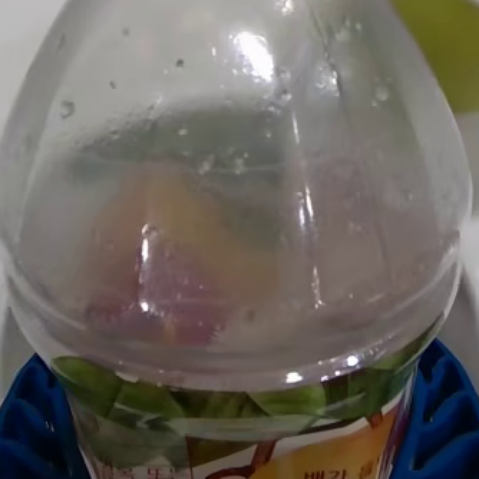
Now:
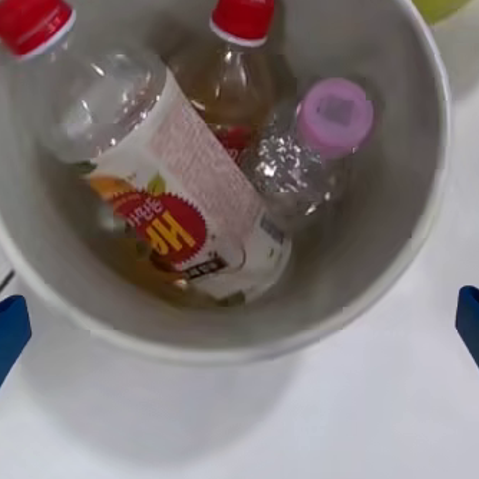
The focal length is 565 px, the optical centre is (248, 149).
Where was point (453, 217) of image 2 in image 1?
out of view
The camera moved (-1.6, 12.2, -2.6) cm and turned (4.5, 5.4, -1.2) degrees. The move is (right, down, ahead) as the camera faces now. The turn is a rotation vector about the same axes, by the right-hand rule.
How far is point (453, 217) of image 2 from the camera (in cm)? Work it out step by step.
Match in image 1: out of view, so can't triangulate
Depth ≈ 46.2 cm
